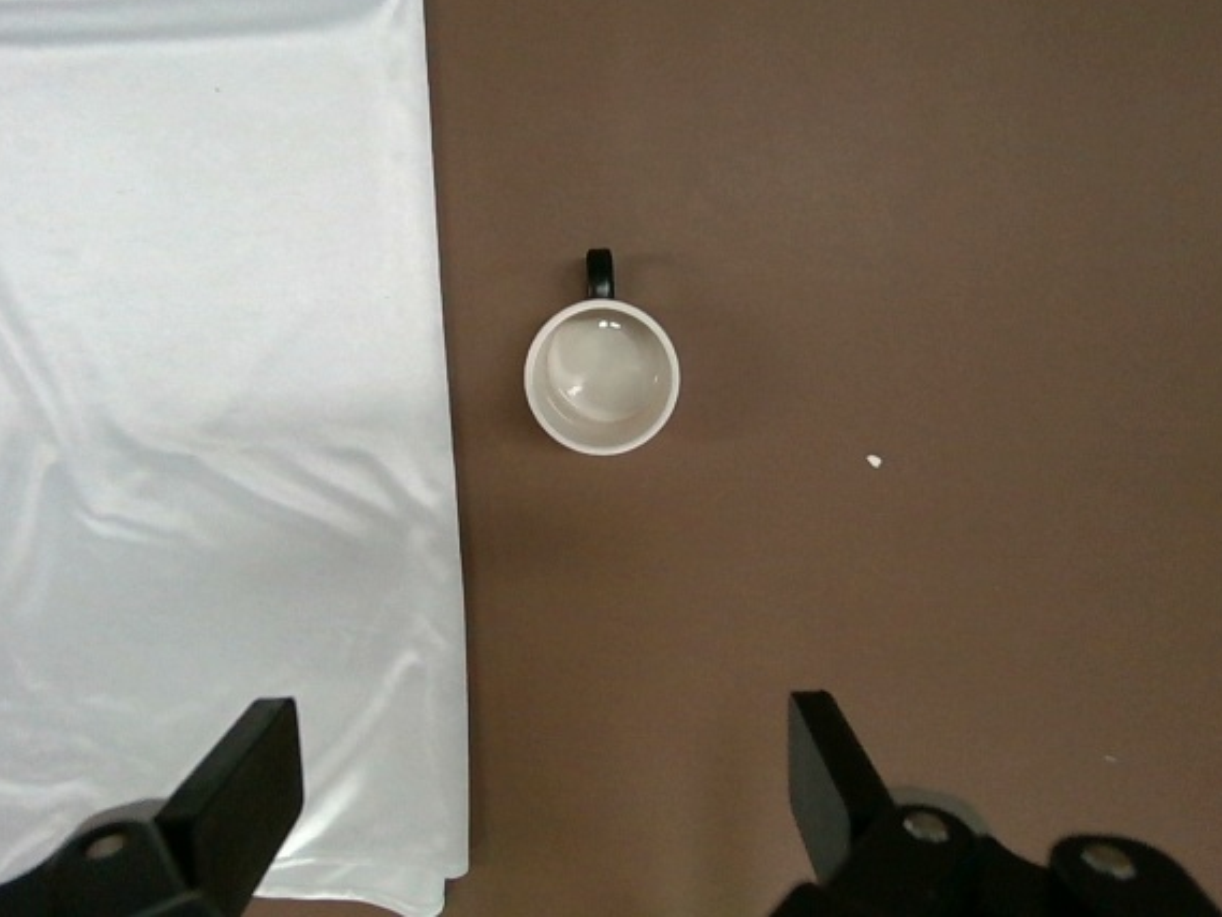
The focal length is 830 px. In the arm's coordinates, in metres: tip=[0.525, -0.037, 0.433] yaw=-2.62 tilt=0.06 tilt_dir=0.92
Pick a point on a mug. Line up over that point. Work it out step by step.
Mug: pixel (602, 379)
Where the gripper would land: (616, 403)
Offset right in the picture ~ -0.009 m
Offset up in the picture ~ 0.018 m
Picture right, in the arm's axes = (cos(yaw), sin(yaw)) = (cos(-2.62), sin(-2.62)) = (-0.867, -0.498)
Picture up, in the arm's axes = (-sin(yaw), cos(yaw)) = (0.498, -0.867)
Move = offset right * picture right + offset up * picture up = -0.009 * (-0.867, -0.498) + 0.018 * (0.498, -0.867) = (0.017, -0.011) m
Target = tip + move = (0.525, -0.037) + (0.017, -0.011) = (0.542, -0.048) m
Length of the move = sqrt(0.017**2 + (-0.011)**2) = 0.02025 m
Lined up before the move (within 0.02 m)? 0.02025 >= 0.02, so no
